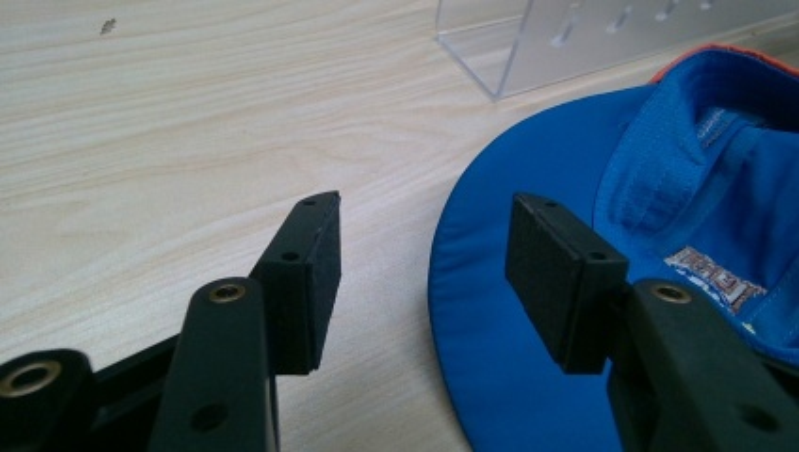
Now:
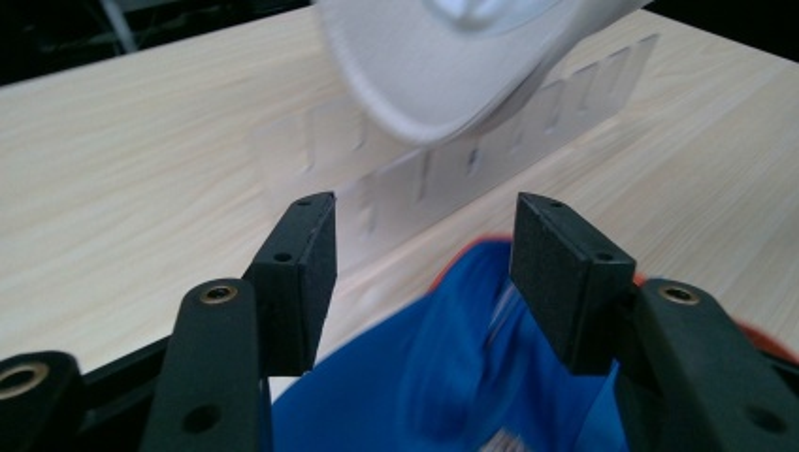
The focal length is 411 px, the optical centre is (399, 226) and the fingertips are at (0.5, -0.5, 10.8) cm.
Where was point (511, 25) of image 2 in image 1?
out of view
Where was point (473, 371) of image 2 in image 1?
[696, 164]
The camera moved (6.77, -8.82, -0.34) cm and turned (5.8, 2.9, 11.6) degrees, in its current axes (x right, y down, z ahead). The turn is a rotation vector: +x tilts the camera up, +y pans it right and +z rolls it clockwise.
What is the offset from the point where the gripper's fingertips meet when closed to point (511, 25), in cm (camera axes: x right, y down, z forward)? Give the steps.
Match in image 1: out of view, so can't triangulate
Depth by eye ~ 18.6 cm
Right of the camera = (x - centre x) * depth / focal length = (511 - 399) * 18.6 / 411 = 5.1 cm
Down from the camera = (y - centre y) * depth / focal length = (25 - 226) * 18.6 / 411 = -9.1 cm
Offset = (right, down, depth) - fingertips = (5.1, -9.1, 18.6) - (0.5, -0.5, 10.8) = (4.6, -8.6, 7.8) cm
Between the fingers? no
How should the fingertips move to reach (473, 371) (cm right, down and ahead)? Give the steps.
Match in image 1: (696, 164)
Lens distortion: small
With the camera's turn undone = (696, 164) rotated by (-5.8, -2.9, -11.6) degrees = (648, 154)
Shift in y = 154 - 371 = -217 px
Pixels from centre = 154 - 226 = -72 px
Depth = (focal length * move down - pixels from centre * move ahead) / shift = (411 * (-8.82) - (-72) * (-0.34)) / (-217) = (-3625.02 - 24.48) / (-217) = -3649.5 / (-217) = 16.8 cm
Right of the camera = (x - centre x) * depth / focal length = (473 - 399) * 16.8 / 411 = 3.0 cm
Down from the camera = (y - centre y) * depth / focal length = (371 - 226) * 16.8 / 411 = 5.9 cm
Offset = (right, down, depth) - fingertips = (3.0, 5.9, 16.8) - (0.5, -0.5, 10.8) = (2.5, 6.4, 6.0) cm
Between the fingers? no
